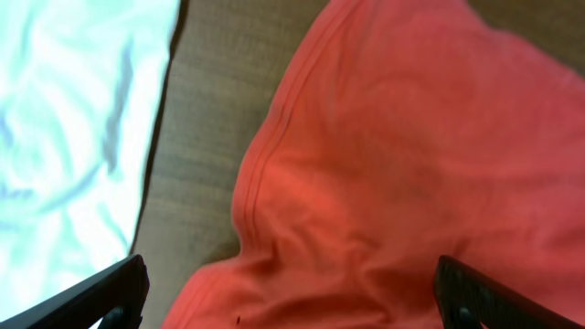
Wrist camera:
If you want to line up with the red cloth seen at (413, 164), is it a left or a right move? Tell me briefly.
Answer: Looks like right.
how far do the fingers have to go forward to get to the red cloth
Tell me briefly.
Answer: Approximately 0.108 meters.
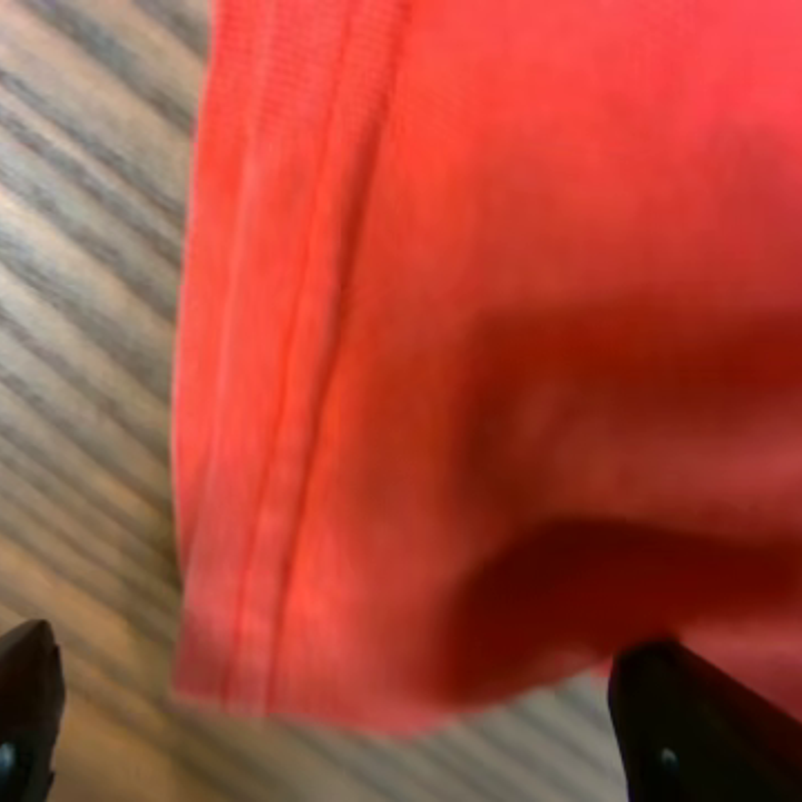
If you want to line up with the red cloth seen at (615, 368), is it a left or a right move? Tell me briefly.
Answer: Looks like right.
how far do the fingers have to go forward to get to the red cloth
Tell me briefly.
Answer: Approximately 0.011 meters.
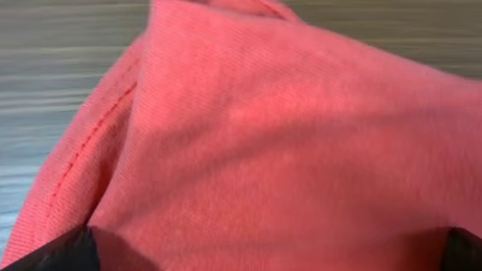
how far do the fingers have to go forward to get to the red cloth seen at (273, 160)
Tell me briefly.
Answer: Approximately 0.015 meters.
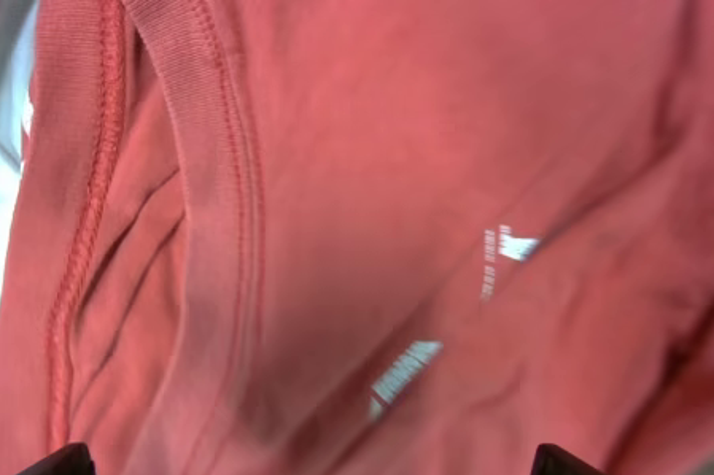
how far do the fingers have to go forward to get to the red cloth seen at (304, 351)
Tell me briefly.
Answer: Approximately 0.056 meters.
